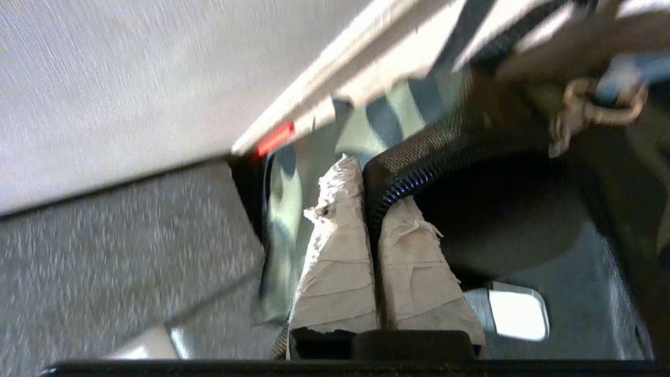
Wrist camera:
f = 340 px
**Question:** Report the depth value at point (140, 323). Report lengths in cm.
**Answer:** The depth is 58.7 cm.

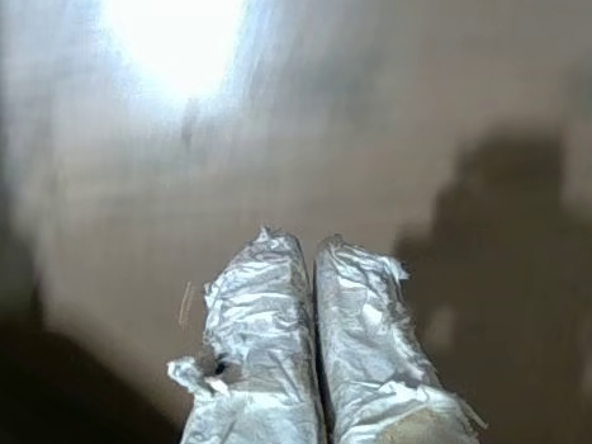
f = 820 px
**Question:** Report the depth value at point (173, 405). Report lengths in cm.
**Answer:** The depth is 64.0 cm.

